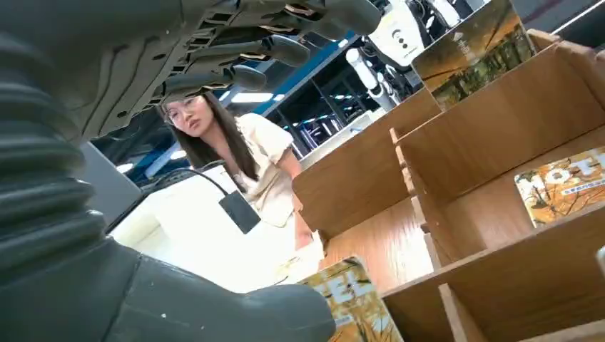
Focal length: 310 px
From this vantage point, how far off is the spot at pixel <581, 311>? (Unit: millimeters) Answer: Approx. 105 mm.
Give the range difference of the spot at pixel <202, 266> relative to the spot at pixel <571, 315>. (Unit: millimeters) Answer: Approx. 387 mm.
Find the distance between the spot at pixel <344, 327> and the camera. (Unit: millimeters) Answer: Approx. 134 mm.
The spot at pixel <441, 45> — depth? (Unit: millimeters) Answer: Approx. 172 mm.
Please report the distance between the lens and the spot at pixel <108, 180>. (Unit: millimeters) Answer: Approx. 520 mm.
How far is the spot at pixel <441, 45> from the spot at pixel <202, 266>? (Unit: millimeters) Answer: Approx. 461 mm.
